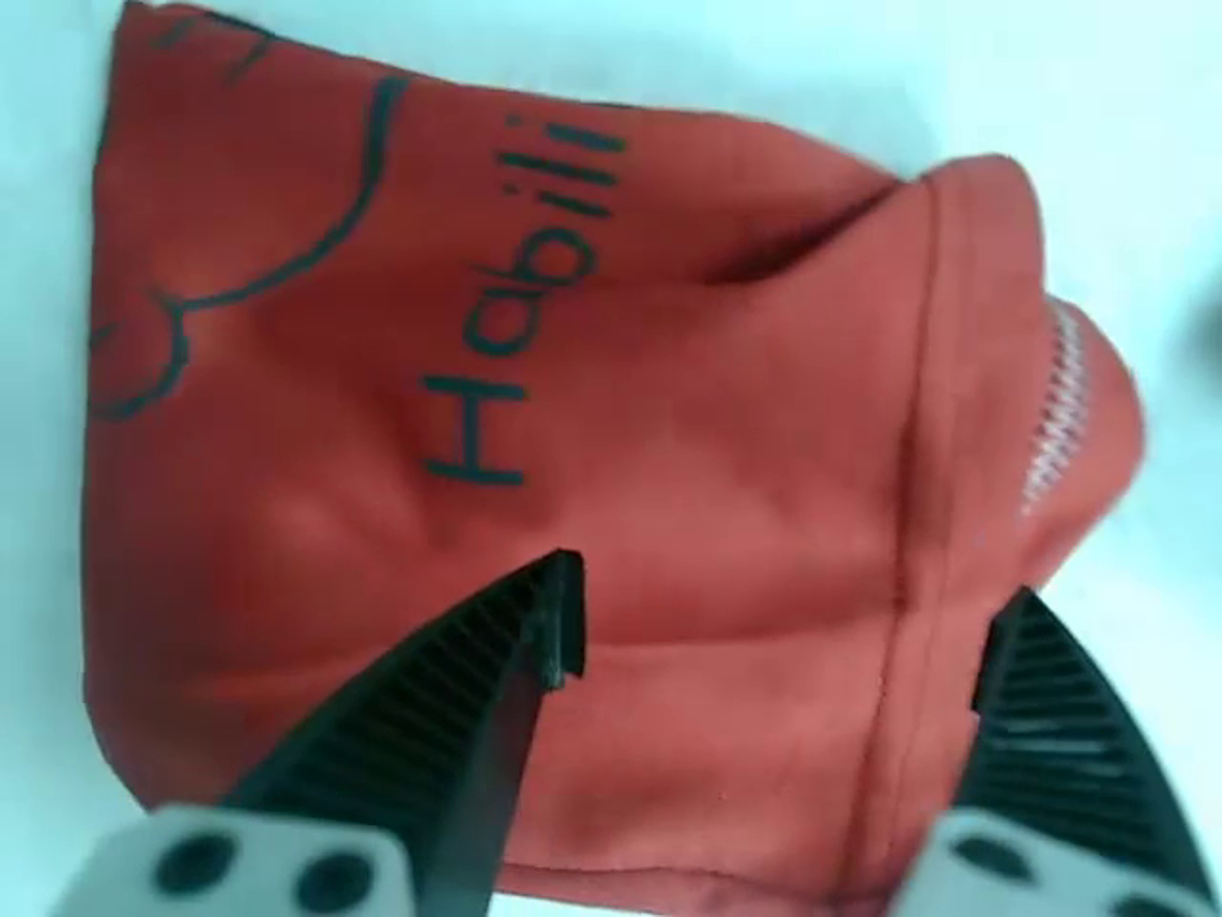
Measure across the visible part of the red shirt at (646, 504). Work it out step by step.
Actual size ≈ 18.4 cm
Edge pixels: (90, 400), (1047, 579)
Size in the image = sqrt((1047 - 90)^2 + (579 - 400)^2) = 974 px
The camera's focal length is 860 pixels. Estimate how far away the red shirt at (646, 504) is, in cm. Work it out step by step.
Depth = focal length * actual size / size in the image = 860 * 18.4 / 974 = 16.2 cm
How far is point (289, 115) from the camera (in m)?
0.156
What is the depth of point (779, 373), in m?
0.155
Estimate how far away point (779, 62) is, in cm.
14.8
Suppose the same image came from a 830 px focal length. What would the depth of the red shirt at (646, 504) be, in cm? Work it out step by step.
Depth = focal length * actual size / size in the image = 830 * 18.4 / 974 = 15.7 cm
